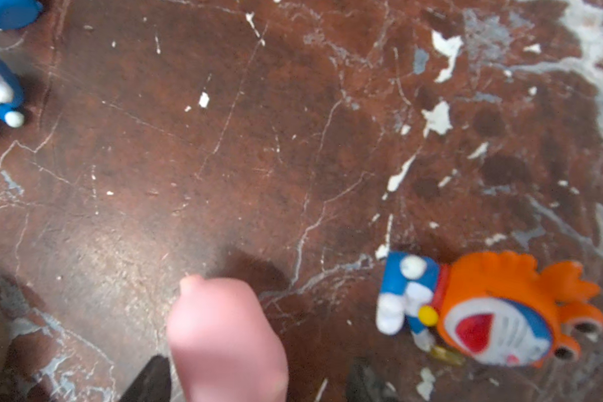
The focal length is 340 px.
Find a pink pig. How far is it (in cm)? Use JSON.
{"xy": [227, 352], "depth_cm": 8.8}
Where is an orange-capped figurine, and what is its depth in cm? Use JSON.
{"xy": [500, 309], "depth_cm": 8.3}
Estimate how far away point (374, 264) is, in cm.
11.3
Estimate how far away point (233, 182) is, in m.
0.123
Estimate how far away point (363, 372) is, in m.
0.083
